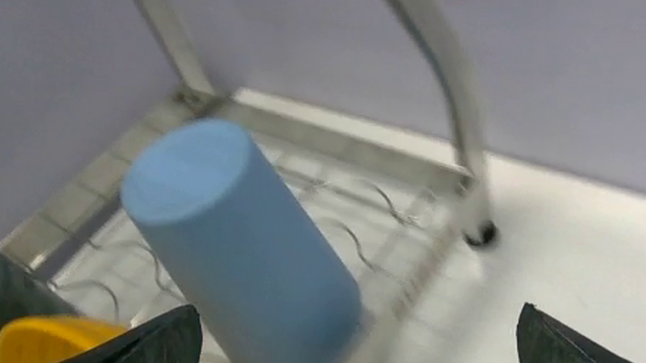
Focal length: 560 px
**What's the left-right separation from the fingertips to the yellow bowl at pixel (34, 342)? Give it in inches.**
Seen from the wrist camera, the yellow bowl at pixel (34, 342) is offset from the fingertips by 6.0 inches to the left.

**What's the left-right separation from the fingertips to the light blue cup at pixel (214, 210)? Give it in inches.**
Seen from the wrist camera, the light blue cup at pixel (214, 210) is offset from the fingertips by 2.4 inches to the left.

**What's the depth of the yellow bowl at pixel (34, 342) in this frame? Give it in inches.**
The distance between the camera and the yellow bowl at pixel (34, 342) comes out to 10.0 inches.

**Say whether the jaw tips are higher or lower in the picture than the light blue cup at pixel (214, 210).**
The jaw tips are lower in the picture.

